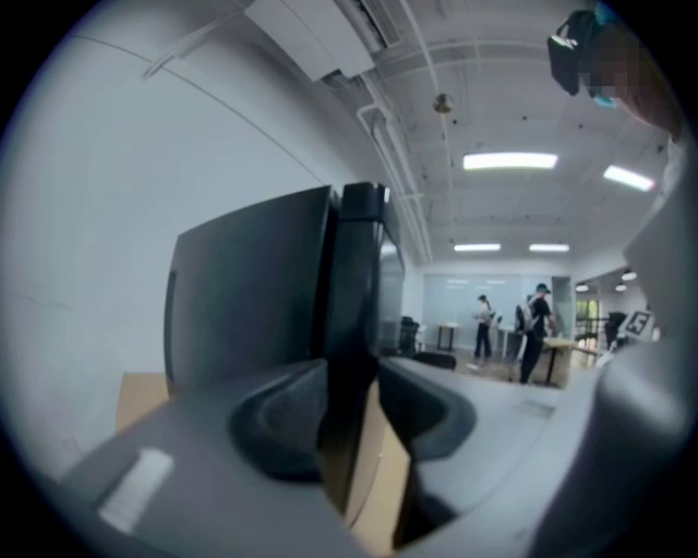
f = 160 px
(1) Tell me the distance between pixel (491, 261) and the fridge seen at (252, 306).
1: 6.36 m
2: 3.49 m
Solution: 1
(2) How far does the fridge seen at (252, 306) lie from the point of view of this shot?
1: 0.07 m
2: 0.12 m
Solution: 2
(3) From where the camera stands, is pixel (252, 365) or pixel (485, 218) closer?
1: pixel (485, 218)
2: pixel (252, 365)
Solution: 2
